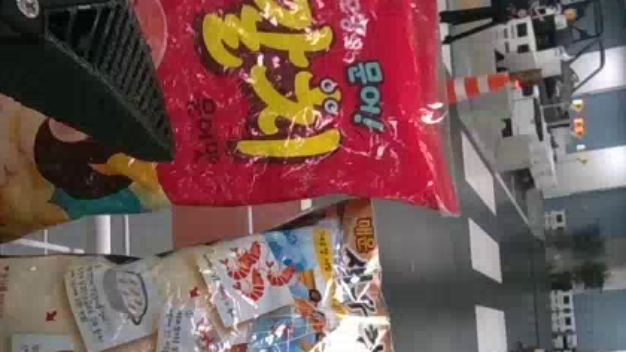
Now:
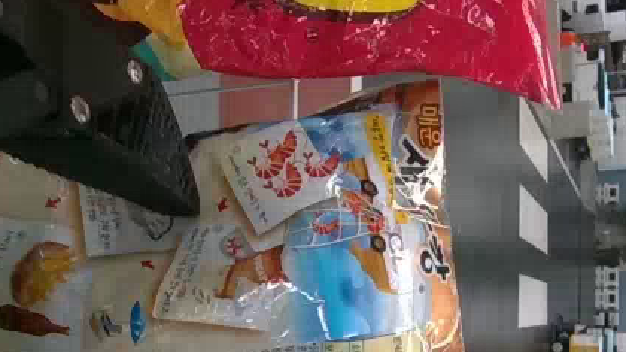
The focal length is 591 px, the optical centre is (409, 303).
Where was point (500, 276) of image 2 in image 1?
[457, 308]
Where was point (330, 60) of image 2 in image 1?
[271, 192]
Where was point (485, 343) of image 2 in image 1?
out of view
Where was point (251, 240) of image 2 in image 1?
[221, 338]
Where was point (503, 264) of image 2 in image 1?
[459, 296]
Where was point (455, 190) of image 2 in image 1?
[406, 228]
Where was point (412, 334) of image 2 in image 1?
out of view
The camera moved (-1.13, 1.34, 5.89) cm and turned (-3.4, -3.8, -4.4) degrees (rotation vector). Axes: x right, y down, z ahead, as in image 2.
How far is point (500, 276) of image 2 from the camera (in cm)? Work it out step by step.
Same point in image 1: (457, 308)
Lens distortion: small
Without the rotation = (457, 308) rotated by (3.4, 3.8, 4.4) degrees = (498, 278)
Disparity in x = 498 - 500 = -2 px, too small to triangulate
Depth by eye ≈ 480.0 cm
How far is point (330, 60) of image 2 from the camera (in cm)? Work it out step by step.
Same point in image 1: (271, 192)
Lens distortion: small
Without the rotation = (271, 192) rotated by (3.4, 3.8, 4.4) degrees = (320, 148)
Disparity in y = 148 - 60 = 88 px
Pixels from centre = 148 - 303 = -155 px
Depth = (focal length * move down - pixels from centre * move ahead) / disparity = (591 * 1.34 - (-155) * 5.89) / 88 = (791.94 - (-912.95)) / 88 = 1704.89 / 88 = 19.4 cm
